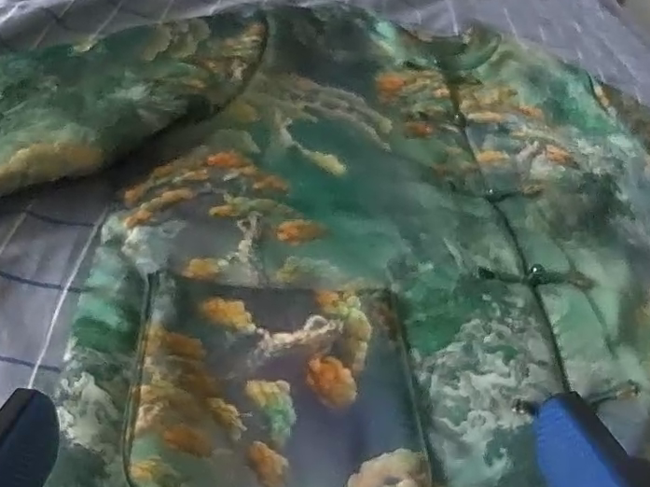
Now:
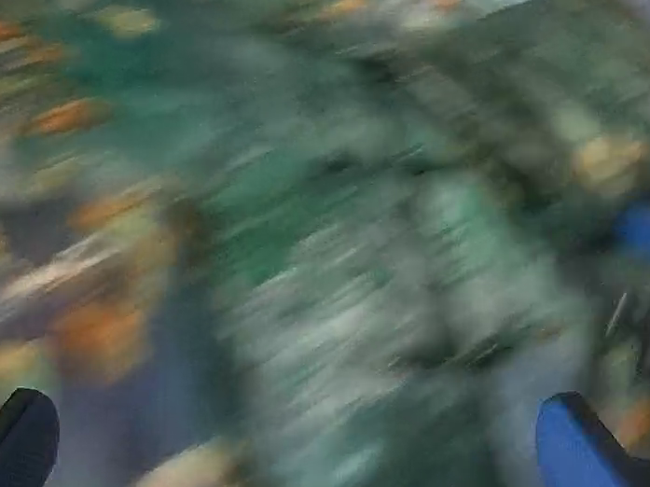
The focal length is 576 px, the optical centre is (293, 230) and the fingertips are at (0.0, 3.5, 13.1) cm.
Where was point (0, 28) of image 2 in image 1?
[231, 157]
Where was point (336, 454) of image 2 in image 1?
[482, 462]
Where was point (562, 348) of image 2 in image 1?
[636, 403]
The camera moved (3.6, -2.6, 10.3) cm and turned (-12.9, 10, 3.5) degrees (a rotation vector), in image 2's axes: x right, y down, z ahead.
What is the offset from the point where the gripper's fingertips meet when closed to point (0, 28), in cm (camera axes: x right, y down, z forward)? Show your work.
Same point in image 1: (231, 157)
Lens distortion: too large to triangulate
Depth ≈ 25.9 cm
Right of the camera ≈ -15.3 cm
Down from the camera ≈ -10.5 cm
Offset = (right, down, depth) − fingertips = (-15.3, -10.5, 25.9) − (0.0, 3.5, 13.1) = (-15.3, -14.0, 12.8) cm
Would closing now pinch that exact spot? no
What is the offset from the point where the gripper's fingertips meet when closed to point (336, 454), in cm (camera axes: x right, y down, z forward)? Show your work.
Same point in image 1: (482, 462)
Lens distortion: too large to triangulate
Depth ≈ 18.0 cm
Right of the camera ≈ 1.4 cm
Down from the camera ≈ 7.4 cm
Offset = (right, down, depth) − fingertips = (1.4, 7.4, 18.0) − (0.0, 3.5, 13.1) = (1.4, 3.9, 4.9) cm
Would closing now pinch that exact spot? no
